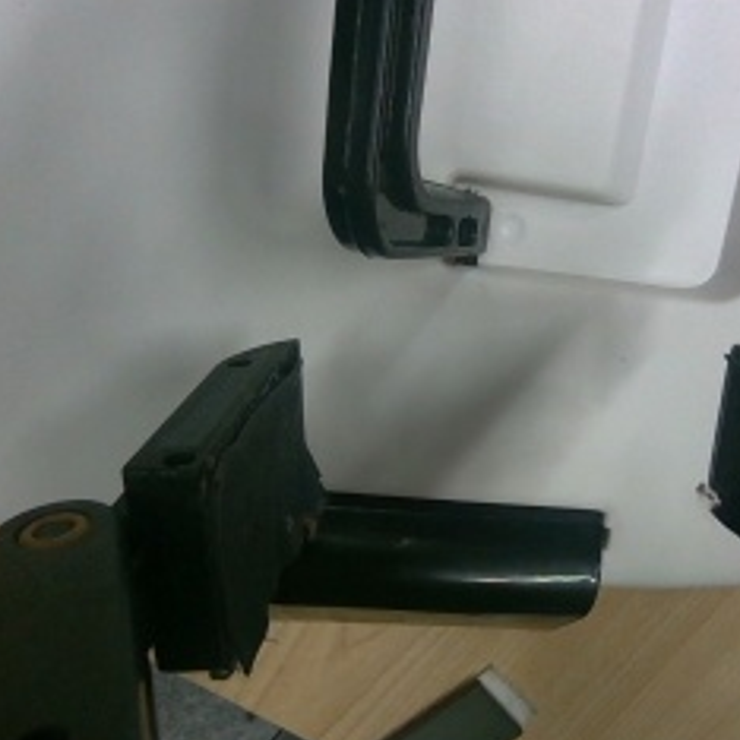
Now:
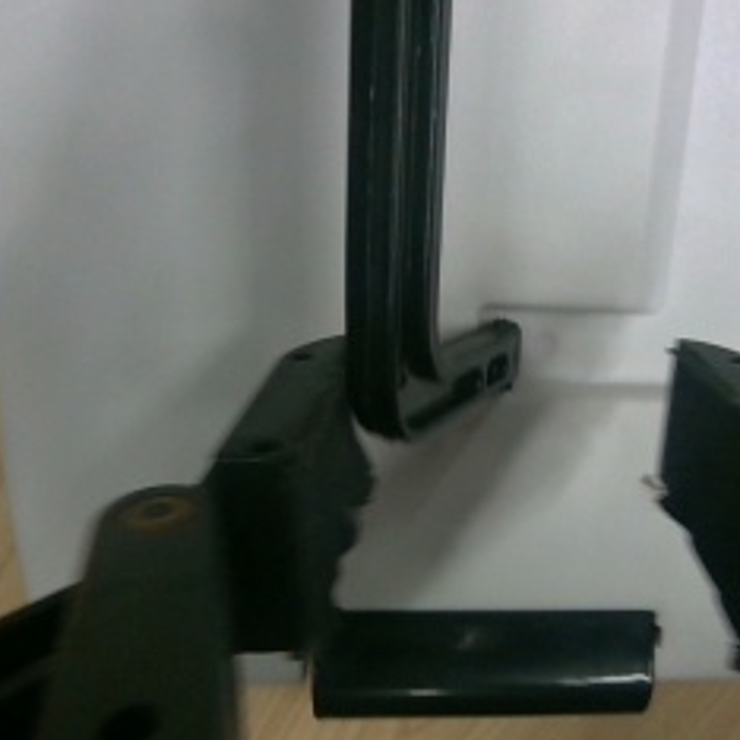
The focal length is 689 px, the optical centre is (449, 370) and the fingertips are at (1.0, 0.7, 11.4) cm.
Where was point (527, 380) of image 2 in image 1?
[494, 262]
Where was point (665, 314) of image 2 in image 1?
[634, 207]
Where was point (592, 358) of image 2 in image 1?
[561, 246]
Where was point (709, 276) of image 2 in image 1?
[679, 173]
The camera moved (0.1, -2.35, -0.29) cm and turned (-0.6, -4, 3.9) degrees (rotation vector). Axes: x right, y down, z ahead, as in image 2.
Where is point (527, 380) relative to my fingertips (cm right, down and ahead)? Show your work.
Same point in image 1: (494, 262)
Lens distortion: small
Corrected for the turn = (494, 262) rotated by (0.6, 4, -3.9) degrees = (535, 249)
Disparity in y = 249 − 380 = -131 px
Pixels from centre = 249 − 370 = -121 px
Depth = (focal length × move down − pixels from centre × move ahead) / disparity = (689 × (-2.35) − (-121) × (-0.29)) / (-131) = (-1619.15 − 35.09) / (-131) = -1654.24 / (-131) = 12.6 cm
Right of the camera = (x − centre x) × depth / focal length = (527 − 449) × 12.6 / 689 = 1.4 cm
Down from the camera = (y − centre y) × depth / focal length = (380 − 370) × 12.6 / 689 = 0.2 cm
Offset = (right, down, depth) − fingertips = (1.4, 0.2, 12.6) − (1.0, 0.7, 11.4) = (0.4, -0.5, 1.2) cm
If I closed now, would that point be between the fingertips? maybe
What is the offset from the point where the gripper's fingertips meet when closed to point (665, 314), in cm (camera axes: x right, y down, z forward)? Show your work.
Same point in image 1: (634, 207)
Lens distortion: small
Corrected for the turn = (634, 207) rotated by (0.6, 4, -3.9) degrees = (675, 182)
Disparity in y = 182 − 314 = -132 px
Pixels from centre = 182 − 370 = -188 px
Depth = (focal length × move down − pixels from centre × move ahead) / disparity = (689 × (-2.35) − (-188) × (-0.29)) / (-132) = (-1619.15 − 54.52) / (-132) = -1673.67 / (-132) = 12.7 cm
Right of the camera = (x − centre x) × depth / focal length = (665 − 449) × 12.7 / 689 = 4.0 cm
Down from the camera = (y − centre y) × depth / focal length = (314 − 370) × 12.7 / 689 = -1.0 cm
Offset = (right, down, depth) − fingertips = (4.0, -1.0, 12.7) − (1.0, 0.7, 11.4) = (3.0, -1.7, 1.3) cm
If I closed now, would that point be between the fingertips? no
